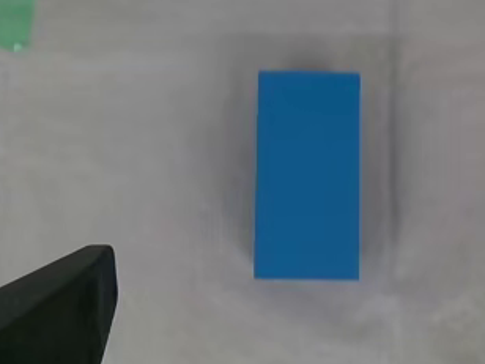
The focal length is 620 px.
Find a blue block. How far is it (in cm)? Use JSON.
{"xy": [307, 237], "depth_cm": 23.2}
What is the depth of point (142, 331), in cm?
25.8
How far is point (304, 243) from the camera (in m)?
0.231
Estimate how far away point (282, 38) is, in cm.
27.2
